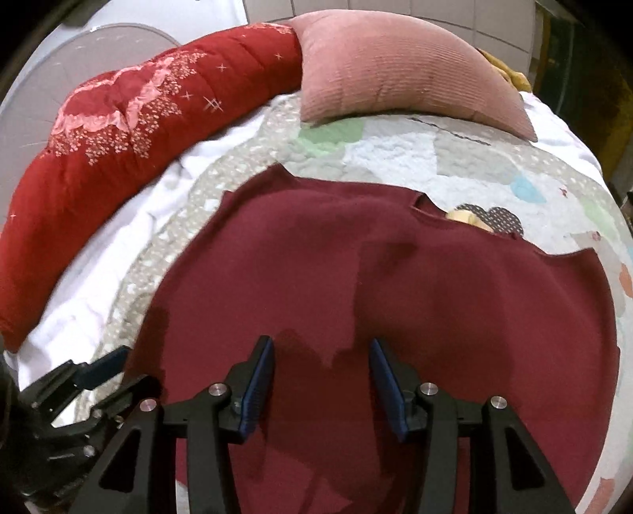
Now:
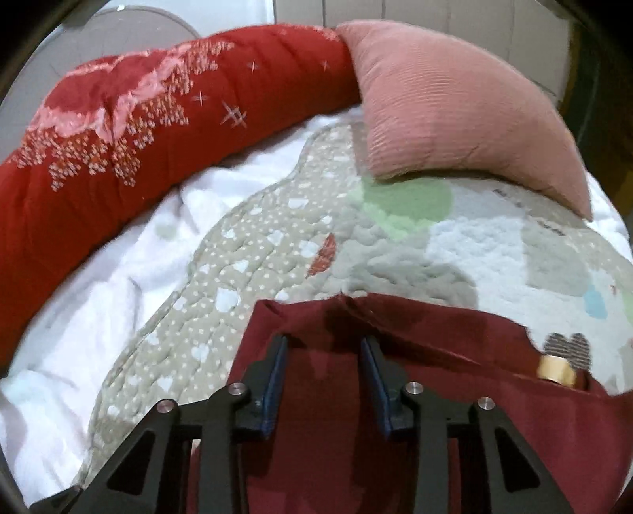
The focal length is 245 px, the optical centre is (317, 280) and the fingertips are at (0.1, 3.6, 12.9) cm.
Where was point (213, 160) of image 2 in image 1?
[201, 136]
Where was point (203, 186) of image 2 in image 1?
[195, 153]
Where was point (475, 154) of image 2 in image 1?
[383, 93]
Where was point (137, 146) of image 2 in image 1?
[148, 131]
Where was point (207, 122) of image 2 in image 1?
[194, 111]
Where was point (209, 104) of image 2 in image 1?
[194, 98]
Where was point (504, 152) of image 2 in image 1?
[412, 88]
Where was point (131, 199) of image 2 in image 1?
[146, 167]
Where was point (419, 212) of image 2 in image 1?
[339, 138]
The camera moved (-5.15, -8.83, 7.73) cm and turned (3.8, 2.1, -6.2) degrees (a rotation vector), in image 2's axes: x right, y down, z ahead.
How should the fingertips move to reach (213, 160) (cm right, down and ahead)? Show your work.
Same point in image 1: (201, 136)
Lens distortion: too large to triangulate
Estimated depth: about 23.2 cm
Right of the camera: about -11.7 cm
Down from the camera: about -13.5 cm
Offset = (right, down, depth) - fingertips = (-11.7, -13.5, 23.2) - (0.1, 3.6, 12.9) = (-11.8, -17.1, 10.3) cm
If I closed now, would that point be between the fingertips? no
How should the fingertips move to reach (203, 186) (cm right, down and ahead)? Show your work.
Same point in image 1: (195, 153)
Lens distortion: too large to triangulate
Estimated depth: about 22.4 cm
Right of the camera: about -12.0 cm
Down from the camera: about -10.0 cm
Offset = (right, down, depth) - fingertips = (-12.0, -10.0, 22.4) - (0.1, 3.6, 12.9) = (-12.1, -13.6, 9.5) cm
If I closed now, would that point be between the fingertips? no
